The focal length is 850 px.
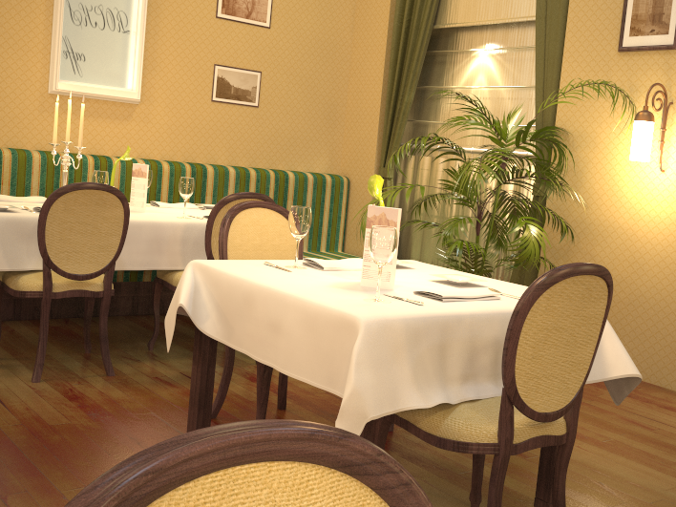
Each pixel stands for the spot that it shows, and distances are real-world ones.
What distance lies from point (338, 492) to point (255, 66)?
21.1 feet

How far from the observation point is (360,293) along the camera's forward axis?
2697mm

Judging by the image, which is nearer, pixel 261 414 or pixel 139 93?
pixel 261 414

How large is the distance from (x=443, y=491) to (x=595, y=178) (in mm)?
2956

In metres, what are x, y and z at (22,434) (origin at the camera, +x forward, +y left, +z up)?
(3.32, 1.22, -0.70)

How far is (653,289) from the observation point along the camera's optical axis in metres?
5.09

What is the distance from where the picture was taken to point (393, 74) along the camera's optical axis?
6997 millimetres

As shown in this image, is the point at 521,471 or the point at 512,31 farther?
the point at 512,31

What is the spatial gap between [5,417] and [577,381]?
2.30 metres

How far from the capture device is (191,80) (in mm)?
6580

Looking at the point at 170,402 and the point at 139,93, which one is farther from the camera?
the point at 139,93

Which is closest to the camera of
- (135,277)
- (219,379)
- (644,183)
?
(219,379)

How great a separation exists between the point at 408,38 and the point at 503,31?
2.90ft

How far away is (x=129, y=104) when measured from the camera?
6.31m

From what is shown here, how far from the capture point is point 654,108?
4870 millimetres

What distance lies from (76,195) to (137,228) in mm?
577

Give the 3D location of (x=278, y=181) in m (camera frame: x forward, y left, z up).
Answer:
(6.98, 0.49, 0.59)

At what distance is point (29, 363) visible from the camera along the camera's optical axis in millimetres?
4325

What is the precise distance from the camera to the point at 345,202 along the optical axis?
743 cm

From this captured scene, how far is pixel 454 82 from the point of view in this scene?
6.76 metres

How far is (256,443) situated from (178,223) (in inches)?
158

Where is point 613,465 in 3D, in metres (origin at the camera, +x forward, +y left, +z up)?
(3.57, -1.16, -0.89)

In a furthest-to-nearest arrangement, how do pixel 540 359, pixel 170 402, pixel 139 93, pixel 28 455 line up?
pixel 139 93 > pixel 170 402 > pixel 28 455 > pixel 540 359
